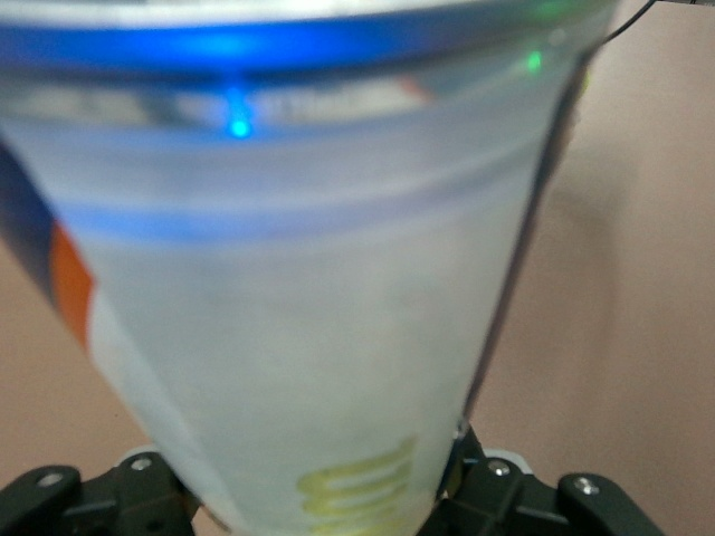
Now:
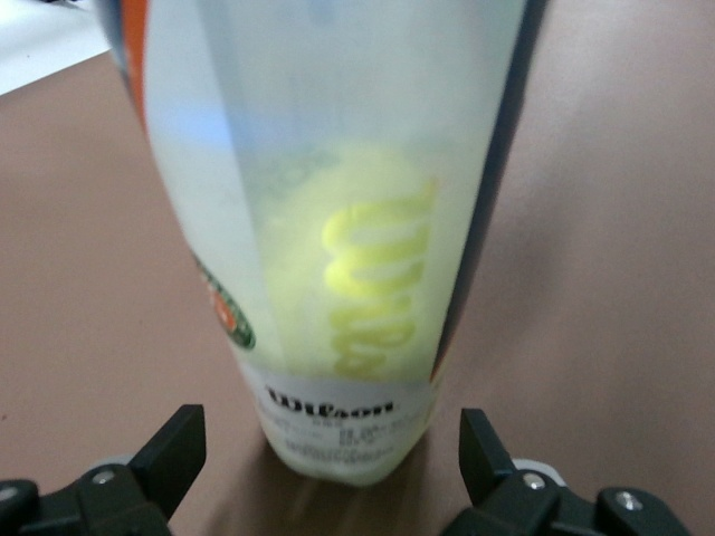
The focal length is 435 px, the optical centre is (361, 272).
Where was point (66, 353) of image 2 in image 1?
[34, 454]
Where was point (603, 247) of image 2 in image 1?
[592, 325]
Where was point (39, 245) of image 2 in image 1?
[17, 328]
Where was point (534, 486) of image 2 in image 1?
on the gripper
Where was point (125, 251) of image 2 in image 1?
hidden
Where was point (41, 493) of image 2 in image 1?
on the gripper
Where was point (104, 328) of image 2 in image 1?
[76, 424]
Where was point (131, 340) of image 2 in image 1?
[103, 437]
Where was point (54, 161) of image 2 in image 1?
hidden
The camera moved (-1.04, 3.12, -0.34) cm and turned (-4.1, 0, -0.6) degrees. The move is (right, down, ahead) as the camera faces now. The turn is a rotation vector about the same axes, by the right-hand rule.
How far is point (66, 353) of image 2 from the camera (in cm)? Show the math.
Same point in image 1: (34, 454)
Lens distortion: small
Without the rotation = (34, 454) rotated by (4.1, 0, 0.6) degrees = (41, 415)
Parallax in y = 415 - 353 = 62 px
Pixels from centre = 415 - 272 = 143 px
Depth = (focal length * move down - pixels from centre * move ahead) / parallax = (435 * 3.12 - 143 * (-0.34)) / 62 = (1357.2 - (-48.62)) / 62 = 1405.82 / 62 = 22.7 cm
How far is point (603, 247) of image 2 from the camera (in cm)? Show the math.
Same point in image 1: (592, 325)
Lens distortion: small
Without the rotation = (592, 325) rotated by (4.1, 0, 0.6) degrees = (590, 296)
Parallax in y = 296 - 247 = 49 px
Pixels from centre = 296 - 272 = 24 px
Depth = (focal length * move down - pixels from centre * move ahead) / parallax = (435 * 3.12 - 24 * (-0.34)) / 49 = (1357.2 - (-8.16)) / 49 = 1365.36 / 49 = 27.9 cm
